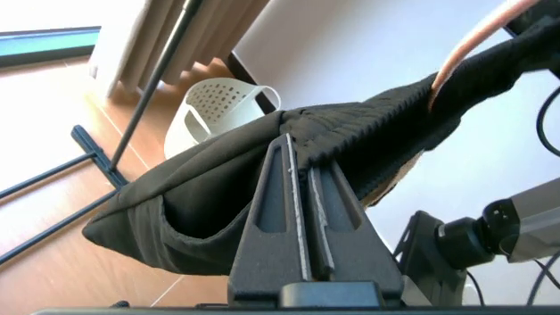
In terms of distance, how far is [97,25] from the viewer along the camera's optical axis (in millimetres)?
1230

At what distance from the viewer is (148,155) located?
116.0cm

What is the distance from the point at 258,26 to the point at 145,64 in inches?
28.00

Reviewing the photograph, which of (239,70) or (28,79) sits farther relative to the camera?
(239,70)

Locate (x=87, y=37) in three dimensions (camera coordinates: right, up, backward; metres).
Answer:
(-0.799, 0.498, -1.185)

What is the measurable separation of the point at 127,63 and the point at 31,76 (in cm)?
31.7

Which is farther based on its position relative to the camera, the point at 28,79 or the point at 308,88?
the point at 308,88

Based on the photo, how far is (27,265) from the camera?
0.781 meters

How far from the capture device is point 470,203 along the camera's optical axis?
51.95 inches

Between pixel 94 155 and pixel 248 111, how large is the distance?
622mm

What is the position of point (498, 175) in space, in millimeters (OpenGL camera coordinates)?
(925, -75, -1228)

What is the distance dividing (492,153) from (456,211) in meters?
0.314

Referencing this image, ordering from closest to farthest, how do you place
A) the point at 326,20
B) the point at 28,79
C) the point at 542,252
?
the point at 542,252, the point at 28,79, the point at 326,20

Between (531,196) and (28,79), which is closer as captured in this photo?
(531,196)

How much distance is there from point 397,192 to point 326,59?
763mm

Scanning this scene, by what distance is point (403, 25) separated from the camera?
4.102 ft

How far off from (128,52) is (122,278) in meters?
0.788

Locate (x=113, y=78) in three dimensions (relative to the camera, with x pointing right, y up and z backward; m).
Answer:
(-0.645, 0.308, -1.110)

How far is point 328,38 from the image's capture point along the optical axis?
1.432 metres

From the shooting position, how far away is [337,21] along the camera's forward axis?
1.386 m

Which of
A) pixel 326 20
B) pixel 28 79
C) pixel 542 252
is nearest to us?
pixel 542 252

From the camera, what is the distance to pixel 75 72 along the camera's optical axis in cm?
112.8

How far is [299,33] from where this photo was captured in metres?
1.499
